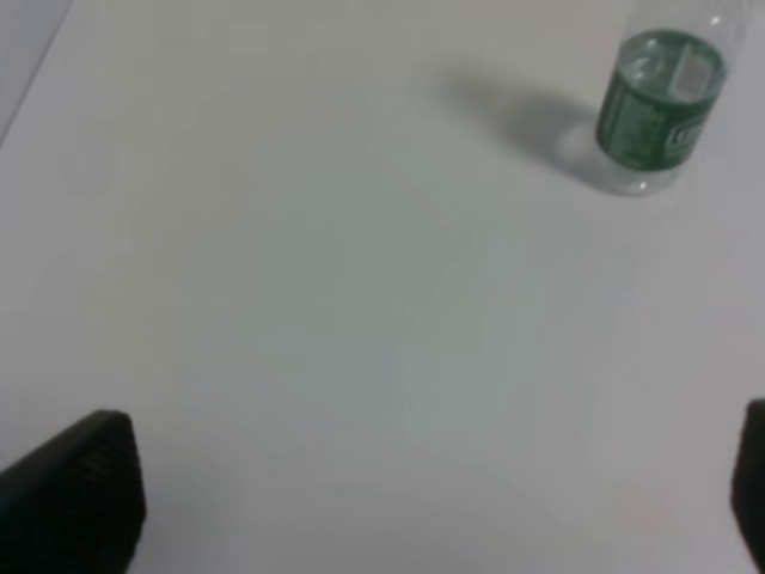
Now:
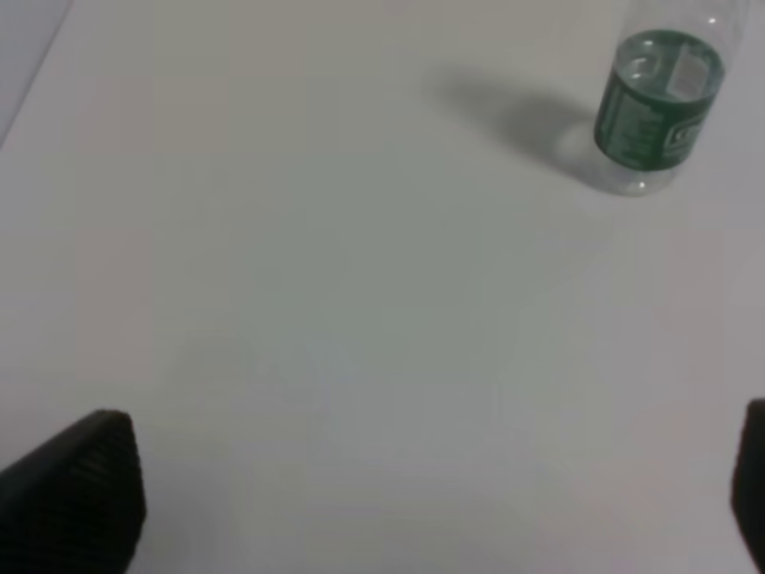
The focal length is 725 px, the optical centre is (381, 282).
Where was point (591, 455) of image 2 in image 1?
[607, 491]
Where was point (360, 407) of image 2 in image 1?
[385, 441]
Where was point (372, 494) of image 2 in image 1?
[396, 525]
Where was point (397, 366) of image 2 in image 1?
[420, 402]
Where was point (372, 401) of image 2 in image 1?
[396, 435]
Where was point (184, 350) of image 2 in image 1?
[219, 384]
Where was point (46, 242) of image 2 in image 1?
[90, 279]
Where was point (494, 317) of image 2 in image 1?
[514, 356]
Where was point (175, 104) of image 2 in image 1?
[212, 150]
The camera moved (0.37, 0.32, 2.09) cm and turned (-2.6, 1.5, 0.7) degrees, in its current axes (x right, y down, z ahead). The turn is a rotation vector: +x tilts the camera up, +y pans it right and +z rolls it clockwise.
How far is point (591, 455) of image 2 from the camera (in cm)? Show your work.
In image 1: (607, 491)
Lens distortion: small
Without the rotation = (607, 491) rotated by (2.6, -1.5, -0.7) degrees = (586, 452)
Parallax in x = 586 - 591 = -5 px, too small to triangulate
Depth ≈ 34.8 cm
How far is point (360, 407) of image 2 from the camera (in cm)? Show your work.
In image 1: (385, 441)
Lens distortion: small
Without the rotation = (385, 441) rotated by (2.6, -1.5, -0.7) degrees = (368, 407)
Parallax in x = 368 - 360 = 8 px, too small to triangulate
Depth ≈ 36.5 cm
